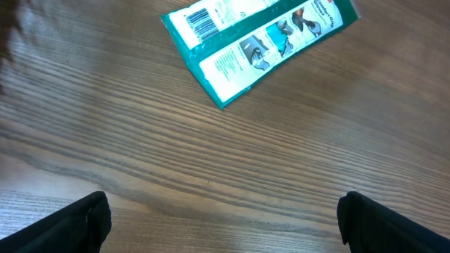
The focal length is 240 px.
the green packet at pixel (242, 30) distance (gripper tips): 278 mm.
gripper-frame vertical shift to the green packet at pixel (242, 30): Up: 36 mm.
